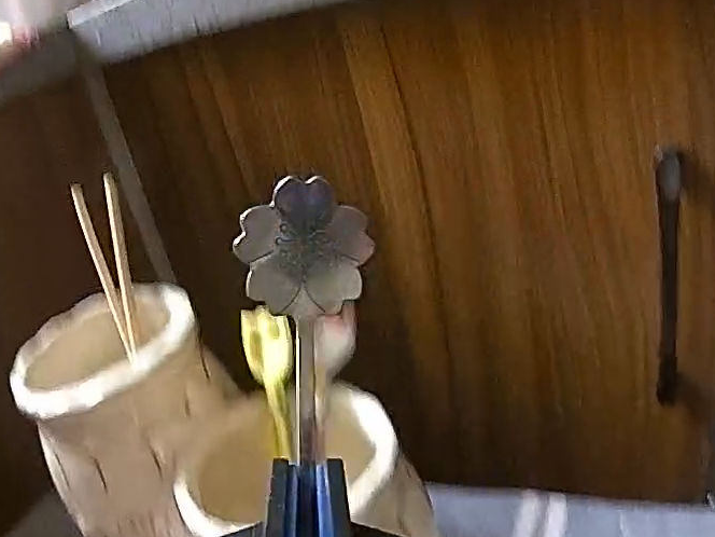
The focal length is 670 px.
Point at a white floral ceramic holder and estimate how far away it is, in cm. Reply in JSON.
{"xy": [120, 421], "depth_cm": 24.1}
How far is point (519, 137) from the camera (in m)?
0.34
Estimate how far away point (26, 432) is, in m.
0.53
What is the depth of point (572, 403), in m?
0.41
